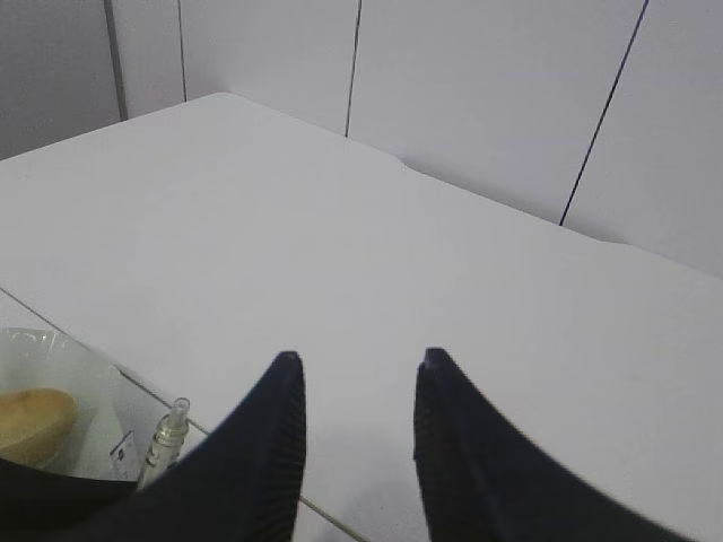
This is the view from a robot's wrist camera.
### how much do we shift the wrist sideways to center the fingers on the bread at (36,417)
(Unit: centimeters)
Relative to the jaws, the side-to-side position of the bread at (36,417) is 22.7 centimeters to the left.

### how much further forward from the jaw tips to the bread at (36,417)
(Unit: centimeters)
Moving straight along its axis, the tool tip reaches the level of the bread at (36,417) after 22.1 centimeters.

### Need the vertical delta between the gripper's pointing axis and the bread at (36,417) in gripper coordinates. (Unit: centimeters)
The TCP, moving up or down in the tool frame to center on the bread at (36,417), needs to go 20.2 centimeters down.

